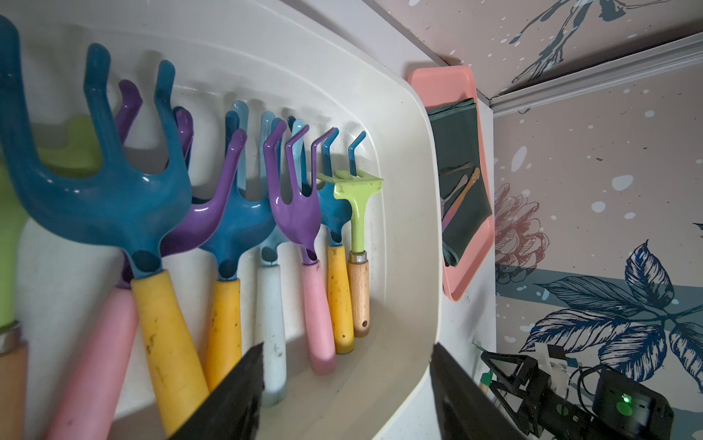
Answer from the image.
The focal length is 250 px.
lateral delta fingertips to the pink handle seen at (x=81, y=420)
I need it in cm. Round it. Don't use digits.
left thirteen centimetres
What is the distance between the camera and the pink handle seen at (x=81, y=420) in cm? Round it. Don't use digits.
twelve centimetres
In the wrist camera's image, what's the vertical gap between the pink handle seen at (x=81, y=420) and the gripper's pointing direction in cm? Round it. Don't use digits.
down five centimetres
